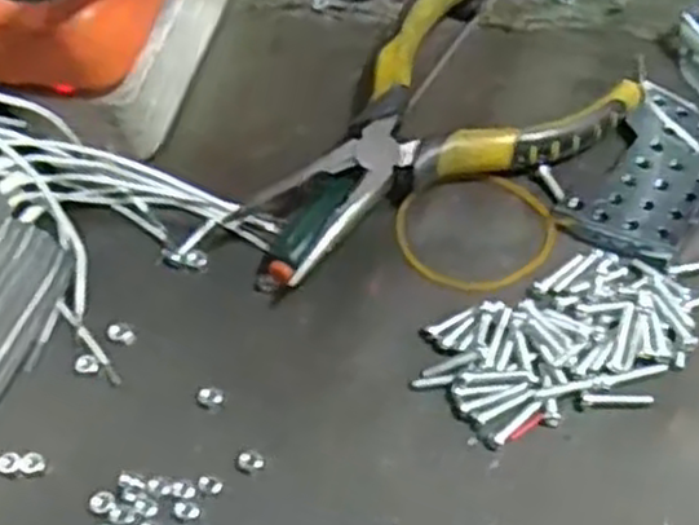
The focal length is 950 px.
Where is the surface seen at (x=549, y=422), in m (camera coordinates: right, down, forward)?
(0.064, 0.051, 0.298)

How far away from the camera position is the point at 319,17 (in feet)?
1.35

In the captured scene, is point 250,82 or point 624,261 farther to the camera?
point 250,82

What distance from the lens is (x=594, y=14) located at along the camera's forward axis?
398 millimetres

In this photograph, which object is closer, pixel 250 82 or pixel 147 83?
pixel 147 83

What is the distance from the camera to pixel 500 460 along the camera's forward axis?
29.6cm

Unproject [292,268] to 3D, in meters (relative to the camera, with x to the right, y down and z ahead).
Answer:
(-0.019, 0.002, 0.327)

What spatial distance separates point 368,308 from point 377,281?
0.01 meters

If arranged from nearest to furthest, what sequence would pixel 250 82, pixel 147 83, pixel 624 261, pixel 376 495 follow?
pixel 376 495 → pixel 624 261 → pixel 147 83 → pixel 250 82

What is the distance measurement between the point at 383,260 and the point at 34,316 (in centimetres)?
12.0

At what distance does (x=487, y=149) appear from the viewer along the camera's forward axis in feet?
1.12

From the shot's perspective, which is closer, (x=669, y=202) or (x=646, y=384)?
(x=646, y=384)

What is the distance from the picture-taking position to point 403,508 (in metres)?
0.29

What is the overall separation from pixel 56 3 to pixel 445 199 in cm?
14.8

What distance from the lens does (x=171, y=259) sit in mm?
351

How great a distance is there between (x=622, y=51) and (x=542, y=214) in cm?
9.1

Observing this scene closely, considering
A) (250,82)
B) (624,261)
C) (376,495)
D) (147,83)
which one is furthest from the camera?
(250,82)

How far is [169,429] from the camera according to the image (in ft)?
1.03

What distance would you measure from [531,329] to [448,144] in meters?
0.07

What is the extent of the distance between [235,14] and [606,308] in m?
0.21

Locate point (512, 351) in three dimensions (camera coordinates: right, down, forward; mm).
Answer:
(53, 29, 309)

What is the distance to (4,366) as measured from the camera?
0.33 metres

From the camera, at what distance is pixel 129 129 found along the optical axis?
1.203 ft
